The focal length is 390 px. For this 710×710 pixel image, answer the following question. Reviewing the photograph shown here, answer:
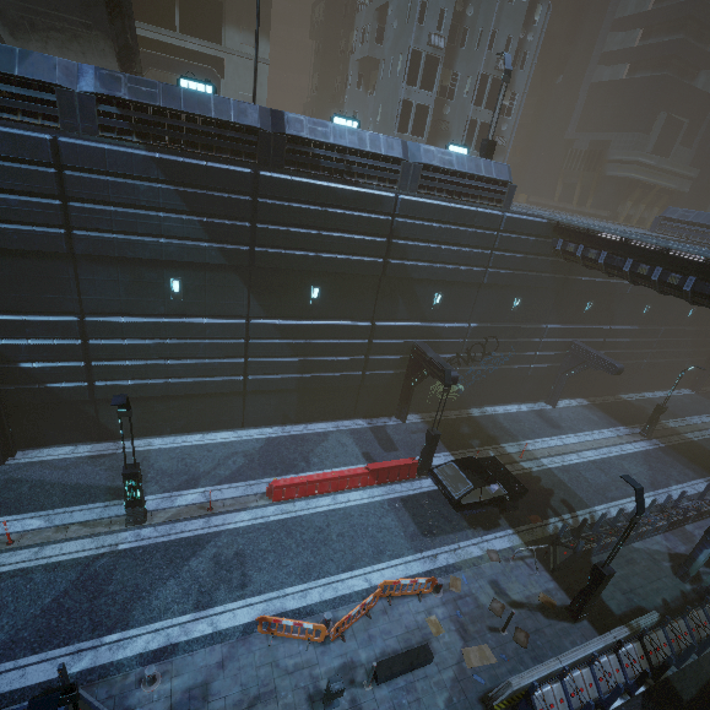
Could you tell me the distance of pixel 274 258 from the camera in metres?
16.4

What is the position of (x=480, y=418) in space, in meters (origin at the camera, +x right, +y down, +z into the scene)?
(7.87, 4.00, 24.31)

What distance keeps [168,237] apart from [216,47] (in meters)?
21.5

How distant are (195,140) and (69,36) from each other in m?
9.53

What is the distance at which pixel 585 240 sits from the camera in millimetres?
19048

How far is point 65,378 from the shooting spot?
15782 millimetres

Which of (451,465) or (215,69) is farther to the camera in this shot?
(215,69)

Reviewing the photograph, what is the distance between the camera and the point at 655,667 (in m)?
12.2

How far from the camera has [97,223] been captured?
13798 millimetres

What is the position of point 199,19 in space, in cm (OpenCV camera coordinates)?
(-1048, -2272, 2698)

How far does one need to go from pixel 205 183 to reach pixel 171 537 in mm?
12644

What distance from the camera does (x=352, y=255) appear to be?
57.8 feet

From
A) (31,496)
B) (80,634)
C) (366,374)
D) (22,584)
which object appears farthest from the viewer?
(366,374)

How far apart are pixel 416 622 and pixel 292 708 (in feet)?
14.3

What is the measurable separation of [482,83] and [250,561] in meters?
35.0

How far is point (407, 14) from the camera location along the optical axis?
2687 centimetres

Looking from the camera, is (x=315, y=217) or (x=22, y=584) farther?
(x=315, y=217)

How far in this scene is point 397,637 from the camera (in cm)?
1212

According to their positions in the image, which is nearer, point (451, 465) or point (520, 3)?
point (451, 465)

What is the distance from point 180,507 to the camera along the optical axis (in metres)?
15.2

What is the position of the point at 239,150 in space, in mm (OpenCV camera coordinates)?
(-4263, -7616, 14775)

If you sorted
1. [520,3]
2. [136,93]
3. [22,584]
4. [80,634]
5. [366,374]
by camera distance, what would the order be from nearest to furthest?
[80,634], [22,584], [136,93], [366,374], [520,3]

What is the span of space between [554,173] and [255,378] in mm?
47410
